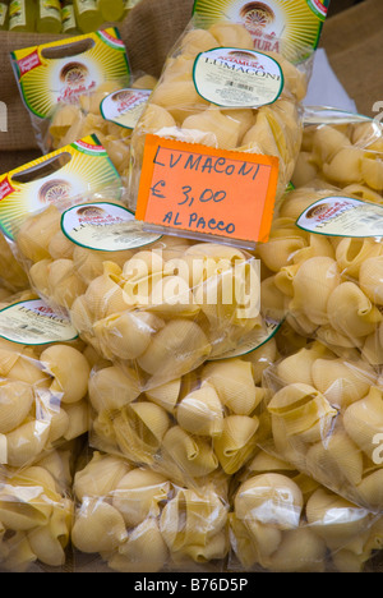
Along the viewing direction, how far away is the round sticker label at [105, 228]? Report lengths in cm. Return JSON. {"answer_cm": 73.7}
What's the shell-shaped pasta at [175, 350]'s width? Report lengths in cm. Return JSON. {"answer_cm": 3.4}
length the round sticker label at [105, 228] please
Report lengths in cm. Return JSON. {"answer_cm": 7.5}
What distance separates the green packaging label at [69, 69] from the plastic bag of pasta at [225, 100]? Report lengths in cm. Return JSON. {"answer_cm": 21.6}
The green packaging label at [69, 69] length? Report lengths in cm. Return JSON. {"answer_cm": 10.4}
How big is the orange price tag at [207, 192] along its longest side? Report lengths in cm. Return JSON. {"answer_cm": 9.9}
